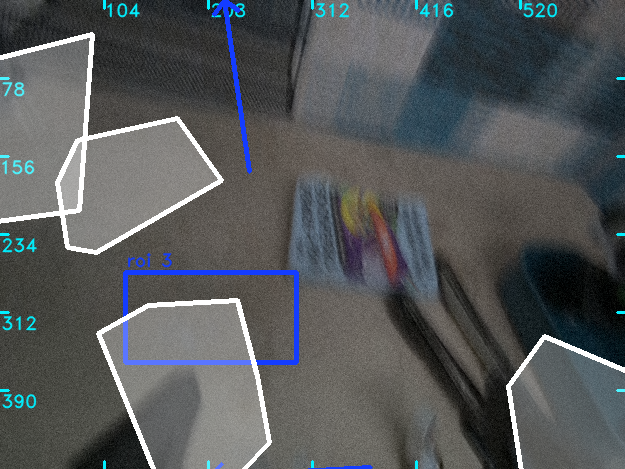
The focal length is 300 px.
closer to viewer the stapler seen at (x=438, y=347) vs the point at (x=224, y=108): the stapler seen at (x=438, y=347)
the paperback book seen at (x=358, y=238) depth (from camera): 39 cm
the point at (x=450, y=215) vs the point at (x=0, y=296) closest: the point at (x=0, y=296)
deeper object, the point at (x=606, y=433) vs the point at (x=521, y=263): the point at (x=521, y=263)
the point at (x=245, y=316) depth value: 33 cm
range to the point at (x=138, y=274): 33 cm
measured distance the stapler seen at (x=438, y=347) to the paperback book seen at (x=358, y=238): 15 cm
